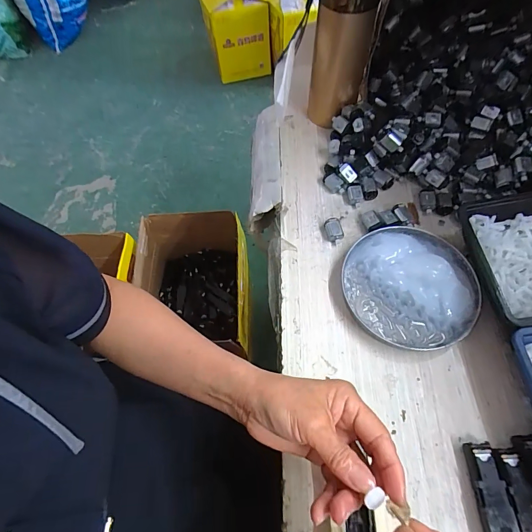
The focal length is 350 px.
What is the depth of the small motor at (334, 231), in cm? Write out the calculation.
Endpoints: (329, 218), (336, 241)
Physical size ≈ 3.0 cm
Size in the image = sqrt((336 - 329)^2 + (241 - 218)^2) = 24 px
Depth = focal length * physical size / size in the image = 350 * 3.0 / 24 = 43.8 cm
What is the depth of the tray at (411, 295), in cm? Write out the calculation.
Endpoints: (341, 286), (480, 286)
Physical size ≈ 15.4 cm
Size in the image = 480 - 341 = 139 px
Depth = focal length * physical size / size in the image = 350 * 15.4 / 139 = 38.8 cm
